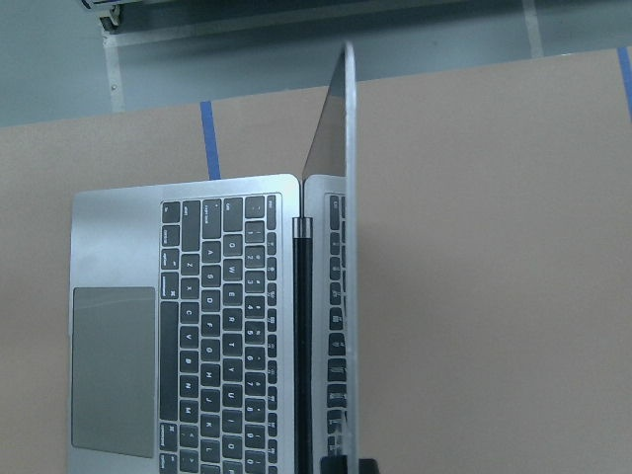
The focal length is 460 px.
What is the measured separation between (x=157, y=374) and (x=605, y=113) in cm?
47.7

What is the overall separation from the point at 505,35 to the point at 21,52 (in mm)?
1361

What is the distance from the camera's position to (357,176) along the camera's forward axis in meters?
0.431

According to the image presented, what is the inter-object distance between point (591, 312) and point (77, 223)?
1.565 feet

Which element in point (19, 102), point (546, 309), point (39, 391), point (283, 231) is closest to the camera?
point (283, 231)

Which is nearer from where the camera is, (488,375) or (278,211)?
(278,211)

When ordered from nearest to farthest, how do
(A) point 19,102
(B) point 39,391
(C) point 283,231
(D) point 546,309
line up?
(C) point 283,231 < (B) point 39,391 < (D) point 546,309 < (A) point 19,102

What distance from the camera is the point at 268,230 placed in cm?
36.5

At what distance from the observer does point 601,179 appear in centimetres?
43.6

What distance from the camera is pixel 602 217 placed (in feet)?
1.425

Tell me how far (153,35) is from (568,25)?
1133 mm

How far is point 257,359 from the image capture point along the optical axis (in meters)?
0.360

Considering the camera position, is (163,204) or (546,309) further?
(546,309)

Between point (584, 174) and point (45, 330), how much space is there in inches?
20.18

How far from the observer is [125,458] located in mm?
389

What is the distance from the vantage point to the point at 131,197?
408 mm

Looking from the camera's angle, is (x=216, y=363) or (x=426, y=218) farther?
(x=426, y=218)

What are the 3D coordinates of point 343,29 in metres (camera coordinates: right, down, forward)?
(0.078, -0.602, 1.314)

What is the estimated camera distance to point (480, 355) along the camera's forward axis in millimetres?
425

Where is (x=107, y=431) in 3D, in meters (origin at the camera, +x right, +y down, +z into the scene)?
(-0.178, 0.164, 0.390)

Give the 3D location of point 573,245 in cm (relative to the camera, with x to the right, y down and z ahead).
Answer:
(24.3, 0.6, 43.2)

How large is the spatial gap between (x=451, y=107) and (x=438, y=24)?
1.040 m

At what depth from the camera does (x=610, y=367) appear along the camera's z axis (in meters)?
0.427
